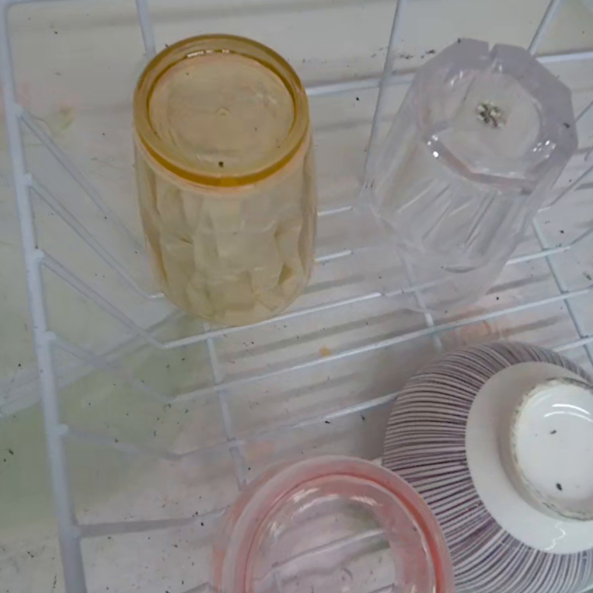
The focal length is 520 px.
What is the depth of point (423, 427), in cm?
21.8
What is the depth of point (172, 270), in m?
0.223
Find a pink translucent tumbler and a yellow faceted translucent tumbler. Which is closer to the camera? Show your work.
Pink translucent tumbler: at (331, 590), depth: about 24.4 cm
Yellow faceted translucent tumbler: at (221, 186), depth: about 17.9 cm
Compare the depths: 17.9 < 24.4
Closer to the camera: yellow faceted translucent tumbler
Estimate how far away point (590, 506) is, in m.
0.191
